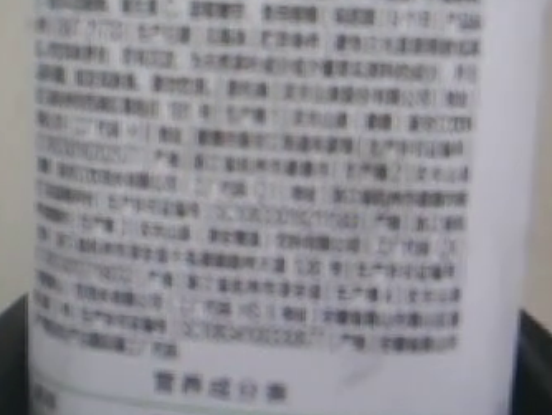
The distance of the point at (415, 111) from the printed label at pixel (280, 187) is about 1.5 cm.
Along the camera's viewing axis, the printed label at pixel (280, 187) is 8.1 cm out.
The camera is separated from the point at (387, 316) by 8.5 cm.
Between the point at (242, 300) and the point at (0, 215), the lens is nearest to the point at (242, 300).
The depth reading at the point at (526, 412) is 9.6 cm.
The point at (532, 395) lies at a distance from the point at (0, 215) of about 19.8 cm.
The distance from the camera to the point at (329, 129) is 8.0 cm.
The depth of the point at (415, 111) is 8.0 cm.
